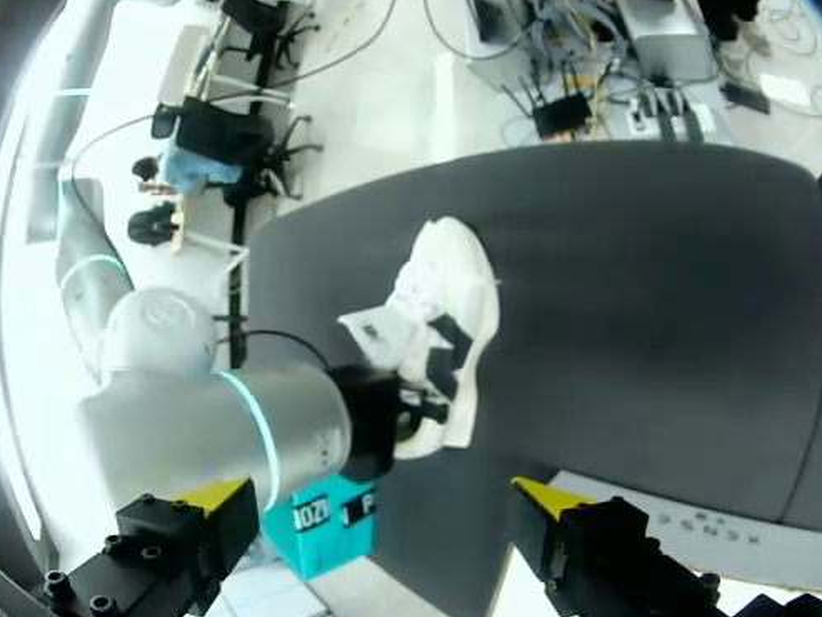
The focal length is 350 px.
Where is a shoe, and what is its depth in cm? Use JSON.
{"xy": [434, 329], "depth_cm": 38.1}
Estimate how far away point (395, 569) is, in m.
0.571
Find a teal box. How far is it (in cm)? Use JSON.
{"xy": [319, 529], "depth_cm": 51.9}
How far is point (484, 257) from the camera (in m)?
0.388
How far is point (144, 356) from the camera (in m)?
0.200
